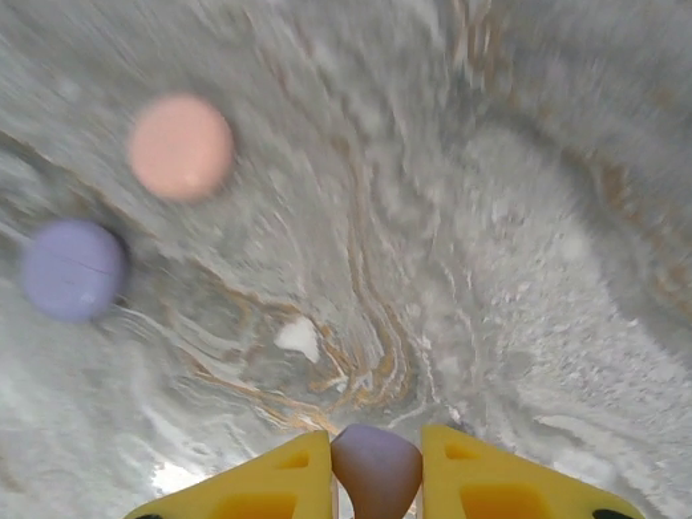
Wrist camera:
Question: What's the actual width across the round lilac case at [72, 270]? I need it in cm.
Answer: Just about 4.9 cm.

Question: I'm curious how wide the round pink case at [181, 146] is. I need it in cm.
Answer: I'd say 5.1 cm.

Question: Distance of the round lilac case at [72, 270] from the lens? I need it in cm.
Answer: Approximately 23.8 cm.

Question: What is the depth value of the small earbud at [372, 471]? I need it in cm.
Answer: Its depth is about 8.4 cm.

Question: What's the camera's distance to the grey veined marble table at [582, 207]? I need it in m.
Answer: It's about 0.223 m away.

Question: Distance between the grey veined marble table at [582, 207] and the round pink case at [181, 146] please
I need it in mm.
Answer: roughly 180 mm

